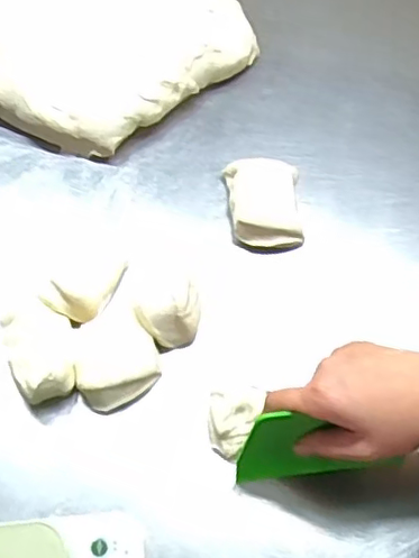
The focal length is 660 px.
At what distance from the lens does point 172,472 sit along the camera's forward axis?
1.717 feet

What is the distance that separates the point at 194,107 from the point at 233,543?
1.425 feet

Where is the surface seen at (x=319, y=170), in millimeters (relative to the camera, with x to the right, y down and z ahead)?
(113, -112, 677)

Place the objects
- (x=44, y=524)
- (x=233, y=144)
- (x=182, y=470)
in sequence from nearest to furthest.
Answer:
1. (x=44, y=524)
2. (x=182, y=470)
3. (x=233, y=144)

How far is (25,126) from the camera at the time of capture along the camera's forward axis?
674mm

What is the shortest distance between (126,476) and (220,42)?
0.470 m

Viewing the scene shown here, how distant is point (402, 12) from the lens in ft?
2.695

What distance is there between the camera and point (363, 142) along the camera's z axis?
70.5cm

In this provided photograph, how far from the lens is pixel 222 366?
1.862ft

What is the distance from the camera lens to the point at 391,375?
0.447 m

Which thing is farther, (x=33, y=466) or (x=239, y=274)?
(x=239, y=274)

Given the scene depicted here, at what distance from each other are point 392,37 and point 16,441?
631mm

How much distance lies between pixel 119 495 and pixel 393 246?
335mm

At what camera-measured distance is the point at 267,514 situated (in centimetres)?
51.3

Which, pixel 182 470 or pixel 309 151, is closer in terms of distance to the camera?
pixel 182 470

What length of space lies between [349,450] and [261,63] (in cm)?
46.3

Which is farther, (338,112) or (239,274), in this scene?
(338,112)

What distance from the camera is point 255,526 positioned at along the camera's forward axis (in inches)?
20.13

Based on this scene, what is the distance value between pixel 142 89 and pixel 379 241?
0.283 m

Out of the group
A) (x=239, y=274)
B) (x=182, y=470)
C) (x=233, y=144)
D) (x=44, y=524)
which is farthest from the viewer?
(x=233, y=144)

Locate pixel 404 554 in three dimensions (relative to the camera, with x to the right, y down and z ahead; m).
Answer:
(0.139, 0.196, 0.503)

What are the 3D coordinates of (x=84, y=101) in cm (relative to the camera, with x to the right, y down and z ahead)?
(-12.7, -18.0, 65.4)

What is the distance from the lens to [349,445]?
0.460 m
